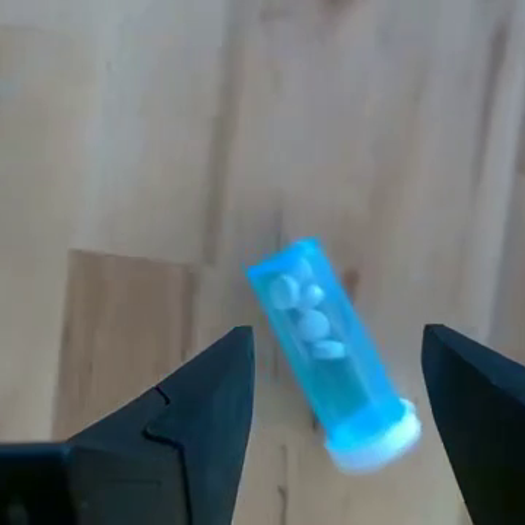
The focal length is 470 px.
If the camera pans steadily, which direction, right or left, makes the blue medicine bottle at (371, 423) drop out of view soonest?

left

Is the white cap at (365, 458) more or less of a hazard to an arm working on the left side of the view than to one on the right?

less

Is it true that the white cap at (365, 458) is anywhere but the left half of the image?

yes

